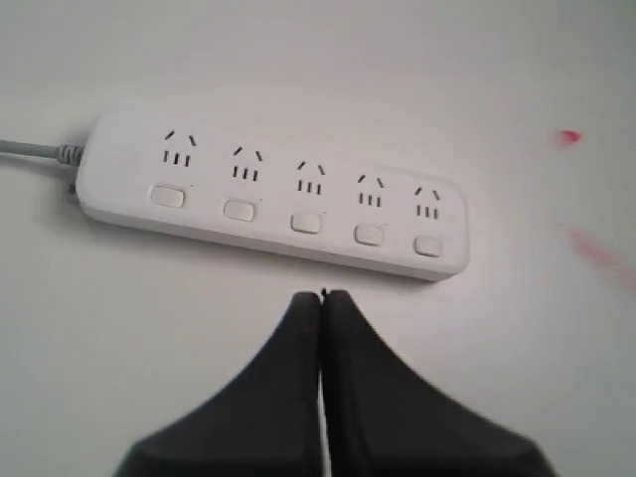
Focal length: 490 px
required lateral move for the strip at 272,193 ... left
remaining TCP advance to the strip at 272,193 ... 18.0 centimetres
